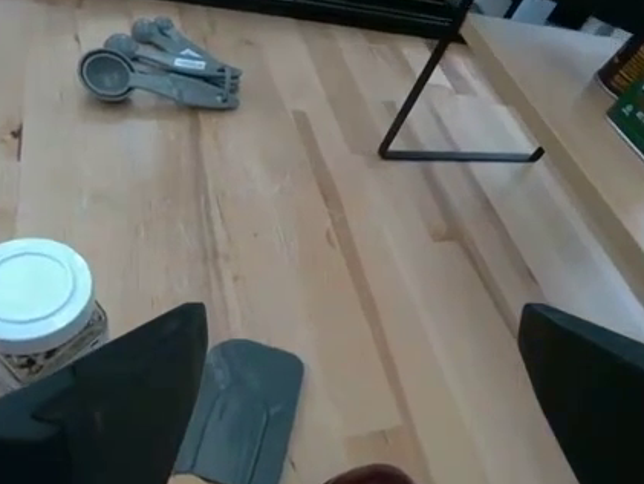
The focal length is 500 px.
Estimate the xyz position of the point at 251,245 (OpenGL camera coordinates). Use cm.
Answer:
(-5.0, -0.3, -35.8)

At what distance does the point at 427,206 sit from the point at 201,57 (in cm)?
24.3

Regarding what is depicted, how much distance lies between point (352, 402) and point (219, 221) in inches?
6.18

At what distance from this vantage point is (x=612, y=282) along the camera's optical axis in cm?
46.0

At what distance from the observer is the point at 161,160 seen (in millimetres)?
381

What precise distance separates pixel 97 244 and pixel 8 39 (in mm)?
220

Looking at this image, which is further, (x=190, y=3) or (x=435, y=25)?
(x=435, y=25)

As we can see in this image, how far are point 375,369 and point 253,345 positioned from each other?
0.276 ft

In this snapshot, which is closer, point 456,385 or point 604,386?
point 604,386

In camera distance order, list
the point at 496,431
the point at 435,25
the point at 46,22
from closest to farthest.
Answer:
the point at 496,431
the point at 46,22
the point at 435,25

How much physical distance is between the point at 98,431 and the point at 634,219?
0.280 metres

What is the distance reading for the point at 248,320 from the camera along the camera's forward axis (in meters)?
0.322

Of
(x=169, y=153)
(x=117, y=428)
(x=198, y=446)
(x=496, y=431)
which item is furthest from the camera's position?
(x=169, y=153)

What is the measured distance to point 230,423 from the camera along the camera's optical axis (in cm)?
27.4

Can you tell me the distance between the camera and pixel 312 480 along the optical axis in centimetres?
27.6

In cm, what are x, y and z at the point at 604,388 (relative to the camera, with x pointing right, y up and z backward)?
(4.7, -2.4, -8.1)

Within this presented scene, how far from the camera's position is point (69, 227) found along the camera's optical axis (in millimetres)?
323

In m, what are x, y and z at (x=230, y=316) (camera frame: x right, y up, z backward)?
(-0.059, -0.048, -0.320)

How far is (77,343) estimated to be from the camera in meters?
0.199

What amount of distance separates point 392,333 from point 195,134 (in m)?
0.223

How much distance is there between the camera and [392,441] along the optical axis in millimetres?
304

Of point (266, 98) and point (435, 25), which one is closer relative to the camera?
point (266, 98)

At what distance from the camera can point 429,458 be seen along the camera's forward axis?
30.5 cm
